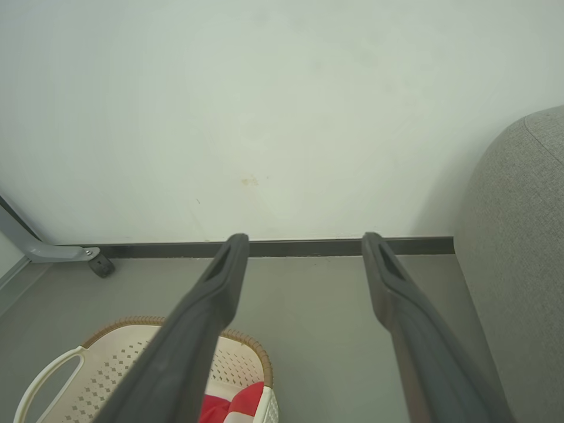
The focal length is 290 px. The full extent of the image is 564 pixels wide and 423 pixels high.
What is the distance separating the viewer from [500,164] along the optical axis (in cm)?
31.3

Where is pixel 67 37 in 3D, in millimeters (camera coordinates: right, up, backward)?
(-327, 265, -480)

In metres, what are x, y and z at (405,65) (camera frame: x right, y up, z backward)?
(0.169, 0.201, -0.388)

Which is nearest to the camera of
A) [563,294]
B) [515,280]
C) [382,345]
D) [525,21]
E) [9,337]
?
[563,294]

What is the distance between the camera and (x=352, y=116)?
0.447 m

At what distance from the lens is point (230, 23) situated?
415mm

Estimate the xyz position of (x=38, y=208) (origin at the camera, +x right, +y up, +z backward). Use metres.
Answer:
(-0.588, 0.007, -0.750)

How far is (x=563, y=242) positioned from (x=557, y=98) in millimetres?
285

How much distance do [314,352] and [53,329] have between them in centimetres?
59.1

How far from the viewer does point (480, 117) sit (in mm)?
399

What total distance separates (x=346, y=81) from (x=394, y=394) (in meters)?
0.469

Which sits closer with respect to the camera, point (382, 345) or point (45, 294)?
point (382, 345)

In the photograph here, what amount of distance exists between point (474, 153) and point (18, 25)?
0.745m

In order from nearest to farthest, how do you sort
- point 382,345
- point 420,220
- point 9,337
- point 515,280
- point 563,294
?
point 563,294
point 515,280
point 382,345
point 420,220
point 9,337

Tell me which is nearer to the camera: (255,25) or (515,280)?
(515,280)

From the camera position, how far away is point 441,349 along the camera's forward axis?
0.197 ft

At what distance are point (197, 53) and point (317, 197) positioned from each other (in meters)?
0.297

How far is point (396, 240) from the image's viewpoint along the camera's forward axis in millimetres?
566

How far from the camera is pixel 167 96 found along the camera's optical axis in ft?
1.642

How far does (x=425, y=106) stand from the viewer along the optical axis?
41.1 cm

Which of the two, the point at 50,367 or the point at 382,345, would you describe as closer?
the point at 50,367

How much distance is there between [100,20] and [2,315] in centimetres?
73.3

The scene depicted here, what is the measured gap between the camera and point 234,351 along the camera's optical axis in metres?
0.392
